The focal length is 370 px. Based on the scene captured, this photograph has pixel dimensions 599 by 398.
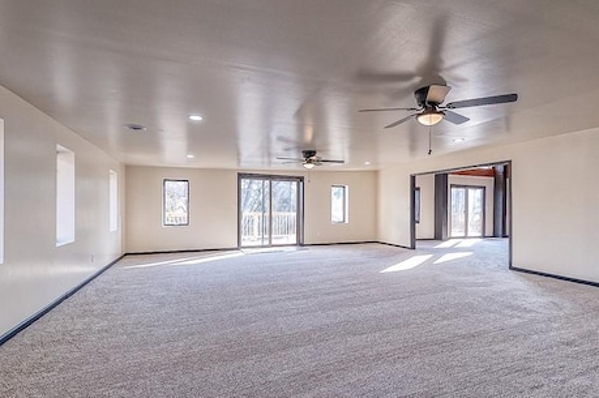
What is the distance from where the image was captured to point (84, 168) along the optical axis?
5865mm

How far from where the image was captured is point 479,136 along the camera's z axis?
5.72 metres

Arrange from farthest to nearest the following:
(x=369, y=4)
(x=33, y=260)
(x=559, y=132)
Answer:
(x=559, y=132) > (x=33, y=260) > (x=369, y=4)

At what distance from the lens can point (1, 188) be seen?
3.38 m

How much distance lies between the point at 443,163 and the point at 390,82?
5.47m

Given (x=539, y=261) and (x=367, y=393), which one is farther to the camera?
(x=539, y=261)

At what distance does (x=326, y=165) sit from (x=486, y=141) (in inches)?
164

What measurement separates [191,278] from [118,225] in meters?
3.39

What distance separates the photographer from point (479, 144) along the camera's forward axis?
6478mm

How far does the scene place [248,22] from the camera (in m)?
2.27

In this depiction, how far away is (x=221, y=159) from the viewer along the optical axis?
8.24 m

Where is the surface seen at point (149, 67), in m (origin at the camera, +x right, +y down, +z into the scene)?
(-1.15, -1.02, 2.98)

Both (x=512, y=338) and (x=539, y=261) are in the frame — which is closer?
(x=512, y=338)

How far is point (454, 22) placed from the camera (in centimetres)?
221

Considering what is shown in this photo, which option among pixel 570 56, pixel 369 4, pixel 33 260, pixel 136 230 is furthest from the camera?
pixel 136 230

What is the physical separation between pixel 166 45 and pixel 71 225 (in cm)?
374

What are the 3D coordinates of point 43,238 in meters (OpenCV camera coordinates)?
(-2.81, 0.44, 4.27)

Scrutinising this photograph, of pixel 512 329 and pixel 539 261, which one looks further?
pixel 539 261

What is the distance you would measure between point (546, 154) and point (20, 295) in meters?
7.21

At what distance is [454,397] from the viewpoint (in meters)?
2.26

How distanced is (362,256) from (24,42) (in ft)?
23.5

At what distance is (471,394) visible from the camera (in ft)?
7.47

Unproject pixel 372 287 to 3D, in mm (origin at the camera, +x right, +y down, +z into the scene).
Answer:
(1065, 1283, 5299)
